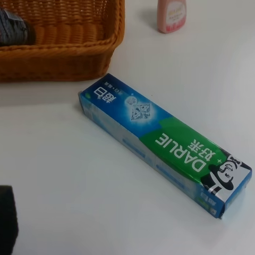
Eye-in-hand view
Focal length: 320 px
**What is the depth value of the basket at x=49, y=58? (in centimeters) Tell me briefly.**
The range from the camera to the basket at x=49, y=58 is 44.8 cm.

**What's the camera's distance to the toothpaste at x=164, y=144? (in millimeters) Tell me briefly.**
The camera sees the toothpaste at x=164, y=144 at a depth of 383 mm.

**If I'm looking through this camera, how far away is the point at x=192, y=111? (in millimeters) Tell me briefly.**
In this image, the depth of the point at x=192, y=111 is roughly 464 mm.

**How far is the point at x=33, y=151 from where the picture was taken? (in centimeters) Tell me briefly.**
From the lens, the point at x=33, y=151 is about 44.1 cm away.

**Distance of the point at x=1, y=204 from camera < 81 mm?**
No

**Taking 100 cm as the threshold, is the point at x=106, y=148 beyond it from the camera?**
No

